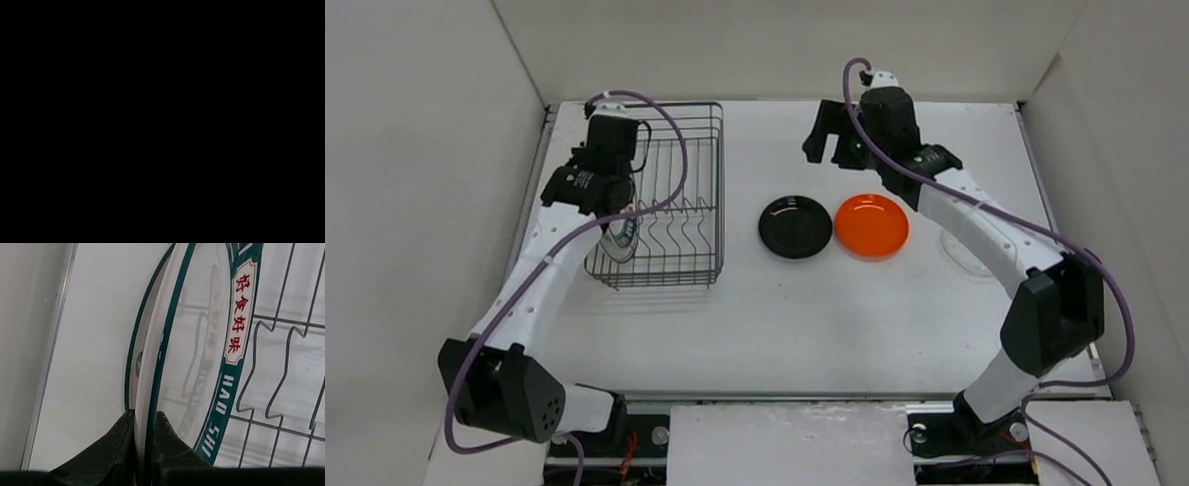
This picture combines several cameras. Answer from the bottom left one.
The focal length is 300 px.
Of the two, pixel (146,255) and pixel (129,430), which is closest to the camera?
pixel (129,430)
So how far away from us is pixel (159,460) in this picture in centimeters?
~8.2 cm
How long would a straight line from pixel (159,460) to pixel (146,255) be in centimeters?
~34.1 cm
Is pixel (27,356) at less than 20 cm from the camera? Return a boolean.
false
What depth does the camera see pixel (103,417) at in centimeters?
~39.3 cm
